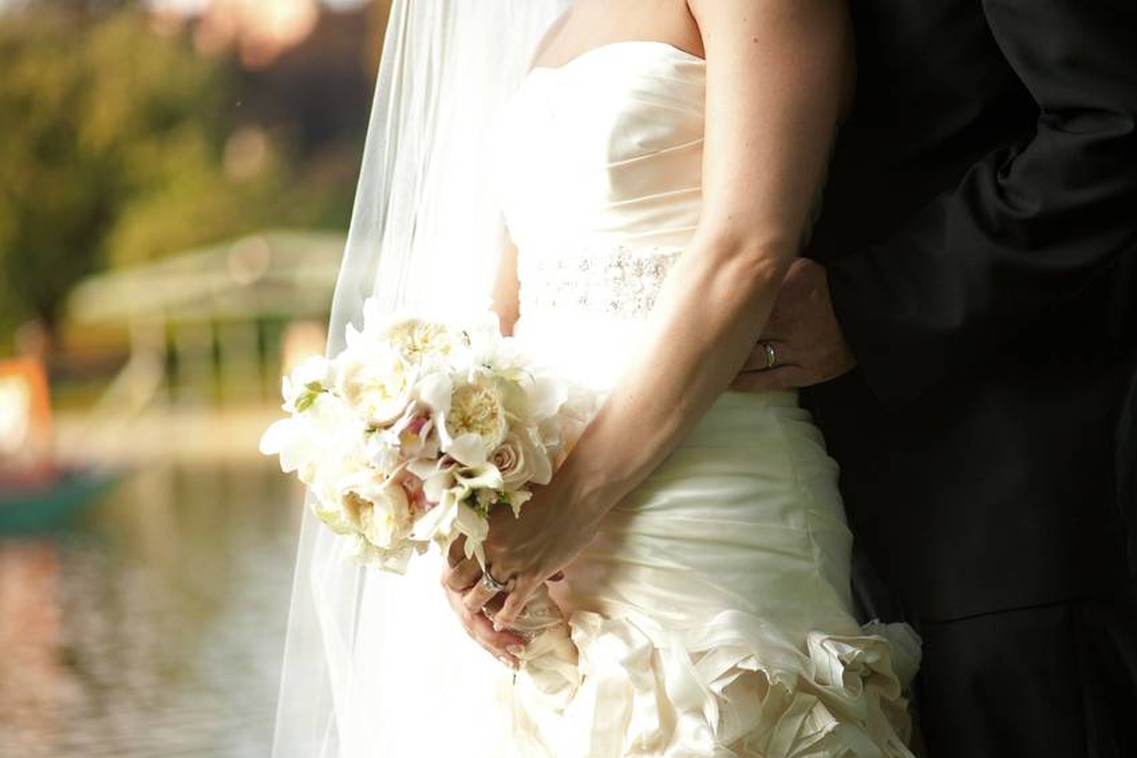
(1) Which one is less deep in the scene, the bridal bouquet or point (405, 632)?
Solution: the bridal bouquet
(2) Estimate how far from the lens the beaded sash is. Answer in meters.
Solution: 1.9 metres
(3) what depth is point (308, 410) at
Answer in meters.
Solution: 1.8 metres
